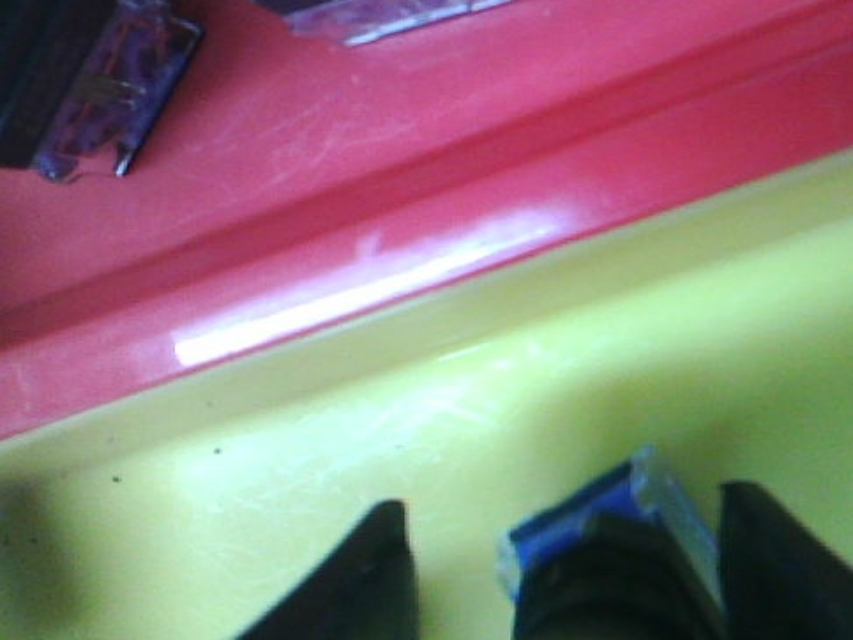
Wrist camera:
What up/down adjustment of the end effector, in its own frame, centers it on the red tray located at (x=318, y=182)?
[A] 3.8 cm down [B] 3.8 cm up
B
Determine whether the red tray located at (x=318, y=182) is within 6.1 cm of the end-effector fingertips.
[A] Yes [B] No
B
